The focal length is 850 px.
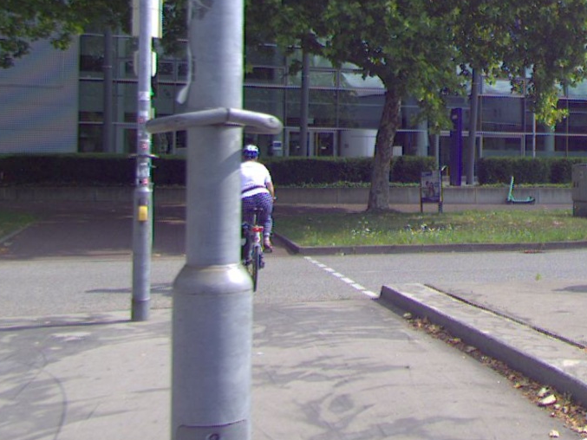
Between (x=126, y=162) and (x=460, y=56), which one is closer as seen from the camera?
(x=460, y=56)

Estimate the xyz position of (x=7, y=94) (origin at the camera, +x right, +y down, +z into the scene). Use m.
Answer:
(-11.99, -5.31, 40.49)

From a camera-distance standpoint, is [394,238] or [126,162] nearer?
[394,238]

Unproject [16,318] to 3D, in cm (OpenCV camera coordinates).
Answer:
(-274, 94, 978)

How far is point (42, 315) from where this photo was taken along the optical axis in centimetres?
987

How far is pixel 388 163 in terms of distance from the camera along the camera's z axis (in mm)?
32019

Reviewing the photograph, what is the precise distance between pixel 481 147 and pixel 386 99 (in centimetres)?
1851

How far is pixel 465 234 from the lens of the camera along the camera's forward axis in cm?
1681

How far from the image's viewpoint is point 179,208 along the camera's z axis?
25466mm

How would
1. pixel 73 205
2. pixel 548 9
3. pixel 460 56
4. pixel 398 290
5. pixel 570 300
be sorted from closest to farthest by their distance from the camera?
1. pixel 570 300
2. pixel 398 290
3. pixel 460 56
4. pixel 548 9
5. pixel 73 205

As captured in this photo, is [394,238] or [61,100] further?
[61,100]

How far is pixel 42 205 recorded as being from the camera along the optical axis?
966 inches

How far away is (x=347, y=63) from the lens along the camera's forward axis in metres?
44.1

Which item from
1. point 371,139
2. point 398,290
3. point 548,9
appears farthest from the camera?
point 371,139

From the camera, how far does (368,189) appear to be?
1225 inches

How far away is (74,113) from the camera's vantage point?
4087 centimetres

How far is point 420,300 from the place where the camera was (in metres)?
9.82

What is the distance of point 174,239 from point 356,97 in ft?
89.4

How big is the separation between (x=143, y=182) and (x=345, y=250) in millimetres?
19796

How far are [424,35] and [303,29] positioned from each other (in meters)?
2.68

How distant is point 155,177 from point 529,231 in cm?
1608

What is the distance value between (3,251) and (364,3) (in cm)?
975

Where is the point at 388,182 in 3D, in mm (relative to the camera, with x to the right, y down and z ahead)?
(3458, -1310, 31244)
